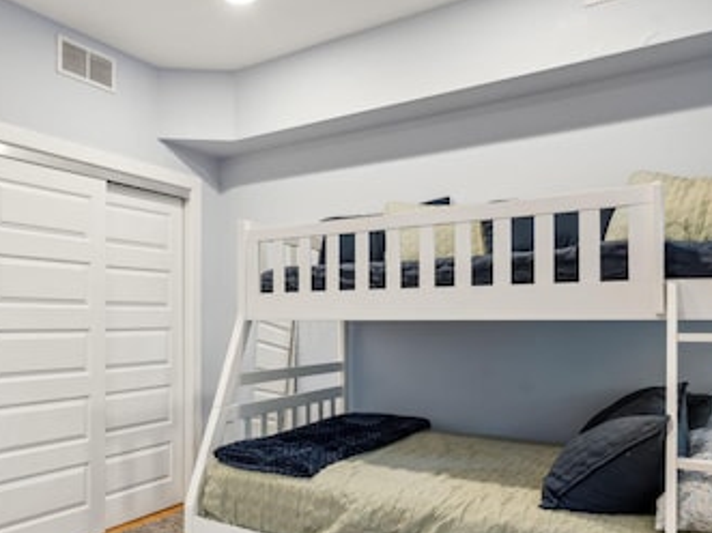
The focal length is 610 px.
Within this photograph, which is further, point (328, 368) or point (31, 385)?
point (328, 368)

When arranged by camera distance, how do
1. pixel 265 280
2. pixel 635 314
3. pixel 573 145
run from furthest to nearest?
pixel 573 145 > pixel 265 280 > pixel 635 314

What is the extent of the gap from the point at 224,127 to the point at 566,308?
2.29 metres

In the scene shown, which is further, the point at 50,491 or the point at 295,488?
the point at 50,491

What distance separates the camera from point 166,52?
3.26 metres

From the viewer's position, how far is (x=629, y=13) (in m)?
2.74

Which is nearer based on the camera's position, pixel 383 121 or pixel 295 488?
pixel 295 488

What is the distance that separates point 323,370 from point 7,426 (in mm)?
1563

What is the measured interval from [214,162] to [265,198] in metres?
0.45

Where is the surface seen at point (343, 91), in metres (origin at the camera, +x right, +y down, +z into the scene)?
(-0.10, -0.89, 3.25)

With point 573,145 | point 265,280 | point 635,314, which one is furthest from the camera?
point 573,145

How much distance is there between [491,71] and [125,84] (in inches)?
72.1

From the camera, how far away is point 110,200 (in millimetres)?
3120

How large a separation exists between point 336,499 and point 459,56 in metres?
2.07

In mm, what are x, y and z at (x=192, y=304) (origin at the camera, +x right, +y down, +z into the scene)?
(-1001, 227, 3567)

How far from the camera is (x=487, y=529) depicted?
175 centimetres

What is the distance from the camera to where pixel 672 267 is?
1916mm

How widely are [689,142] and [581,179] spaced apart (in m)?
0.39

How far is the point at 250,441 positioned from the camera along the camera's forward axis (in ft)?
7.62

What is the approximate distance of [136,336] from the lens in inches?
126

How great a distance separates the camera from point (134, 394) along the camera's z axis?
3.17 meters

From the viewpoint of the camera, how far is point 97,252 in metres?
2.93

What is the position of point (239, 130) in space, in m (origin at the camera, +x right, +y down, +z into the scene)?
(-0.69, -0.79, 3.53)
